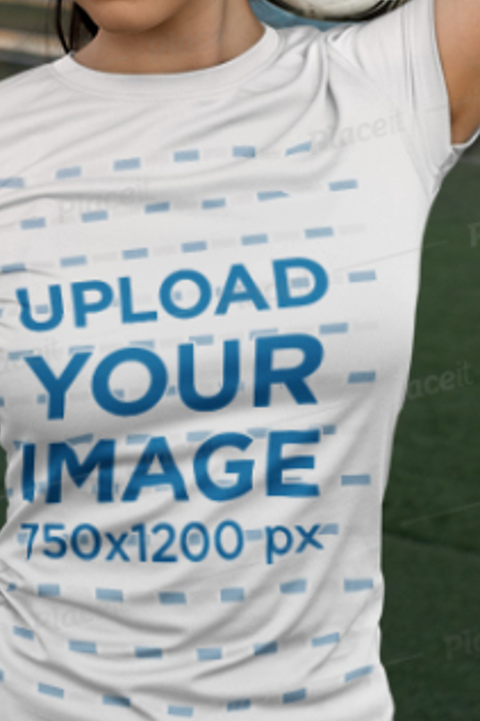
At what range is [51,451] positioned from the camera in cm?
136

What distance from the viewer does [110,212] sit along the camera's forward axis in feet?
4.50

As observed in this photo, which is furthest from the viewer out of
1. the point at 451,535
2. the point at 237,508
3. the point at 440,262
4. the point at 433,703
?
the point at 440,262

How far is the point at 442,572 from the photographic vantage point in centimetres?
401

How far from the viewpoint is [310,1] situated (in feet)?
5.31

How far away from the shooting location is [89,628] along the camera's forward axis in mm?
1343

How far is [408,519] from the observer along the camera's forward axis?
4.30 metres

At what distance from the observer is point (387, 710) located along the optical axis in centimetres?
143

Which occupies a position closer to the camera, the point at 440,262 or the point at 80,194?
the point at 80,194

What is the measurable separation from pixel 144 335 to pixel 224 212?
129 mm

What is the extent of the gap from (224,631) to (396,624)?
248 cm

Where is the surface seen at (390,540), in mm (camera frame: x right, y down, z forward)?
(380, 454, 4207)

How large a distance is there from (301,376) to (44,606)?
0.28 metres

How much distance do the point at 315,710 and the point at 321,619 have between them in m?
0.07

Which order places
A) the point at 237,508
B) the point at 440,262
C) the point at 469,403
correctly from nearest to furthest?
1. the point at 237,508
2. the point at 469,403
3. the point at 440,262

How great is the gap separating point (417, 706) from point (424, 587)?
1.79 feet

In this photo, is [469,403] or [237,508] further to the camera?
[469,403]

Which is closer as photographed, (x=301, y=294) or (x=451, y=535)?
(x=301, y=294)

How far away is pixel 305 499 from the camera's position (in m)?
1.34

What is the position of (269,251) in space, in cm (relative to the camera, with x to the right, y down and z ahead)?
(2, -9, 135)

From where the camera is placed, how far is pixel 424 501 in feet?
14.4

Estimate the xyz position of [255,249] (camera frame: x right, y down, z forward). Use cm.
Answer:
(1, -9, 135)

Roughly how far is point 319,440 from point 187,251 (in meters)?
0.19
